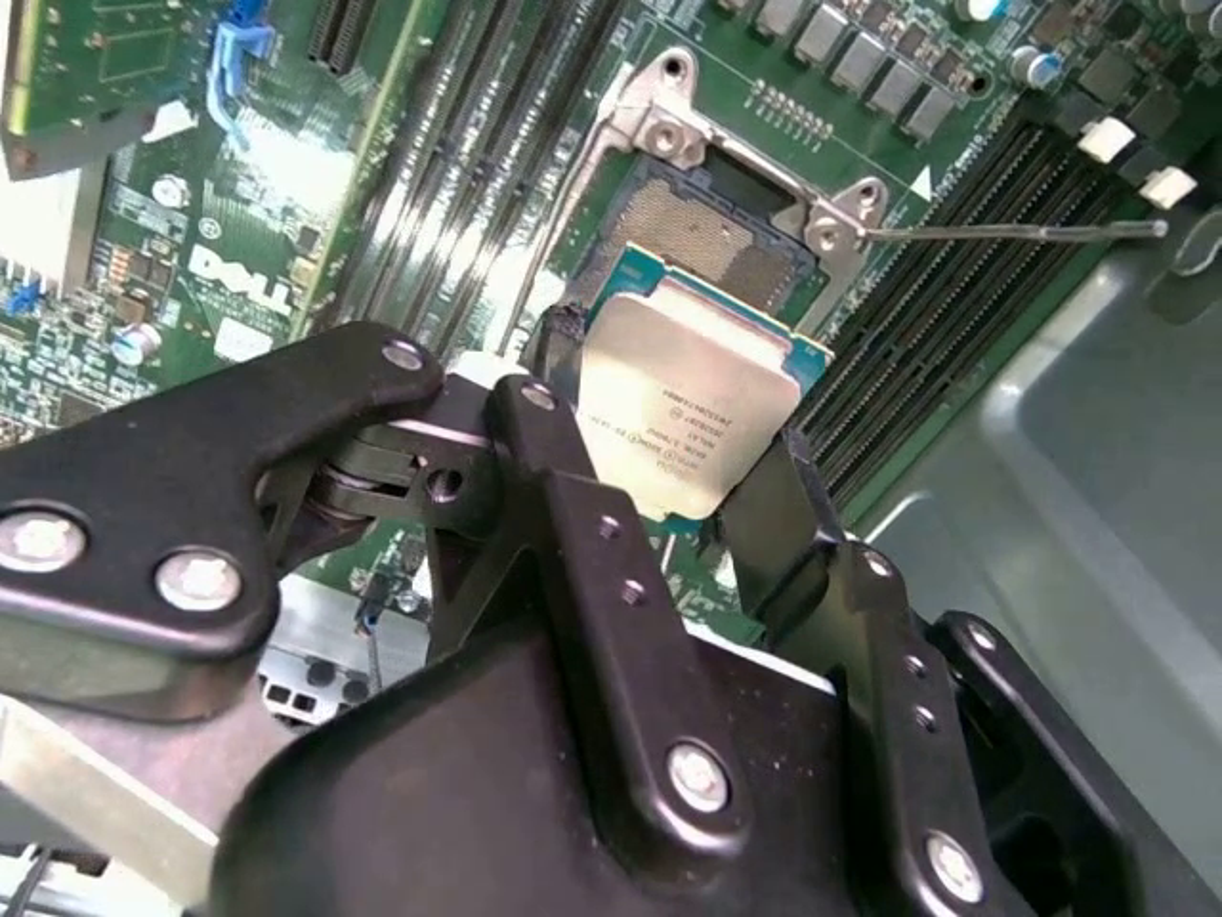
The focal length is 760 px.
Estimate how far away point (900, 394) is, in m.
0.210
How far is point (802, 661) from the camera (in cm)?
11.2
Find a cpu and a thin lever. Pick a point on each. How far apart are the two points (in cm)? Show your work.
Cpu: at (692, 405), depth ~ 14.8 cm
Thin lever: at (1012, 230), depth ~ 14.1 cm
Offset in the image plane ~ 6.8 cm
Depth offset = 14.8 - 14.1 = 0.7 cm
Distance = sqrt(offset in the image plane**2 + depth offset**2) = sqrt(6.8**2 + 0.7**2) = 6.8 cm
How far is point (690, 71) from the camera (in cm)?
16.8
